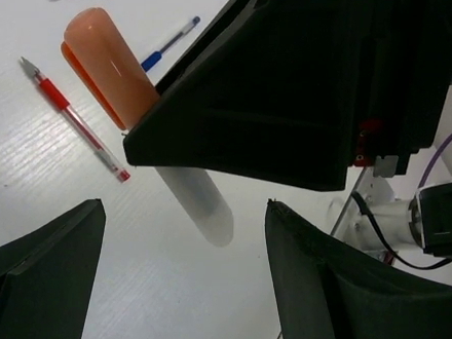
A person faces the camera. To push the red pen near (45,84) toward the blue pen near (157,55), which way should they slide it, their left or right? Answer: Left.
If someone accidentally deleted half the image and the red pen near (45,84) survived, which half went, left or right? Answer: Right.
